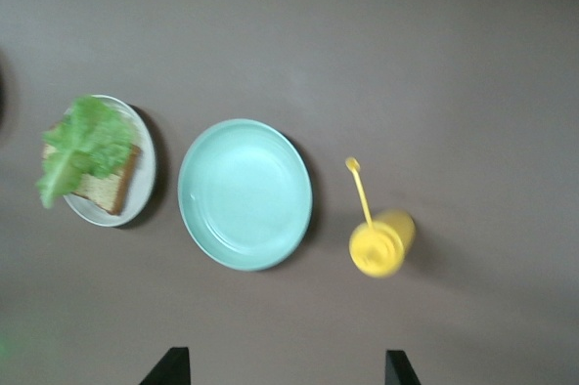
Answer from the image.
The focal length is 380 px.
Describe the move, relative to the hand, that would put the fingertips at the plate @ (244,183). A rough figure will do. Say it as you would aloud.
eight centimetres to the left / seven centimetres up / thirty-seven centimetres forward
